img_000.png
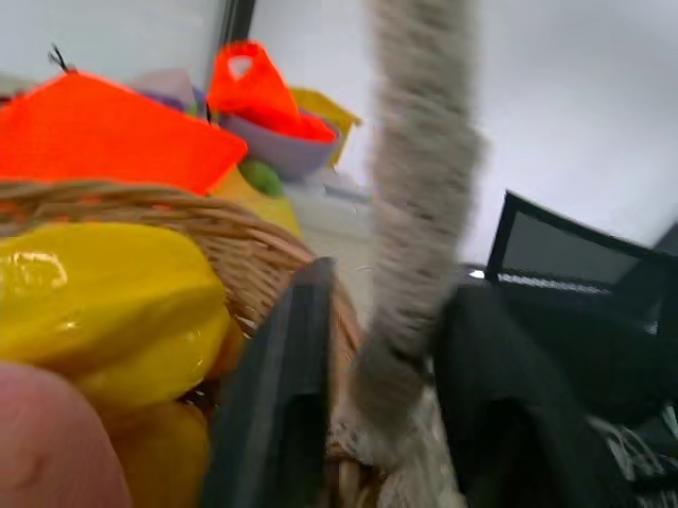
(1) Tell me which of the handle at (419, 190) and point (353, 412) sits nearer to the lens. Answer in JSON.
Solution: {"estimate": "handle at (419, 190)"}
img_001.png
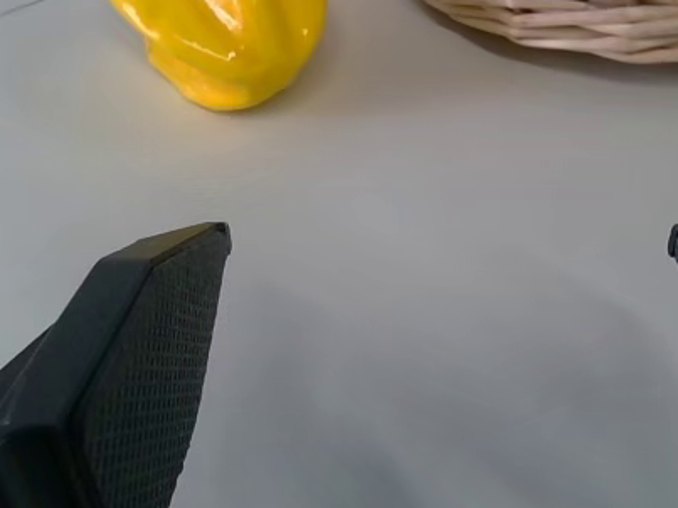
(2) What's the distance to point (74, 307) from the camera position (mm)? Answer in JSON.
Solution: {"estimate_mm": 73}
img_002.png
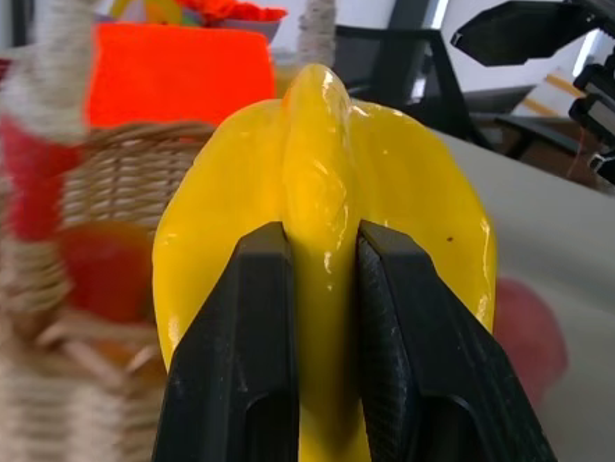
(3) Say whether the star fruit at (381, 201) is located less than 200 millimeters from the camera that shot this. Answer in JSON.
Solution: {"estimate": true}
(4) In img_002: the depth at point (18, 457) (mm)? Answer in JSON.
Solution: {"estimate_mm": 174}
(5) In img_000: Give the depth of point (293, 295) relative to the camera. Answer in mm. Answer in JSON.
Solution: {"estimate_mm": 74}
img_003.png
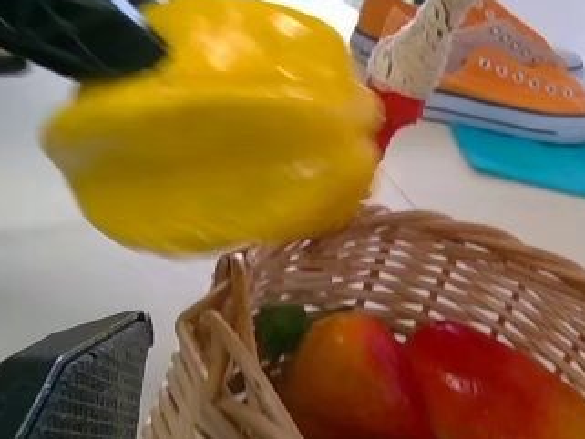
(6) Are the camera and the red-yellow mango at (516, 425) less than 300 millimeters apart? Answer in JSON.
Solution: {"estimate": true}
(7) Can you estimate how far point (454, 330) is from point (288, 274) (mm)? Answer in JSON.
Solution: {"estimate_mm": 72}
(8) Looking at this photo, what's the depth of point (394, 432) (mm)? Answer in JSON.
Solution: {"estimate_mm": 254}
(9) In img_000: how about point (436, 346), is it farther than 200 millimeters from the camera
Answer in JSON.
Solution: {"estimate": false}
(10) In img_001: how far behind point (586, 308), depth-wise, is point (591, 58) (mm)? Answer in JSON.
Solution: {"estimate_mm": 71}
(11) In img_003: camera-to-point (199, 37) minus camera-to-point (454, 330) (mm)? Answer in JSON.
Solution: {"estimate_mm": -104}
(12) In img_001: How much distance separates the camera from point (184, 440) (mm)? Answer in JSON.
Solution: {"estimate_mm": 88}
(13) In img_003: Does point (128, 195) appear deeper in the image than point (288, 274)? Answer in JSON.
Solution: {"estimate": false}
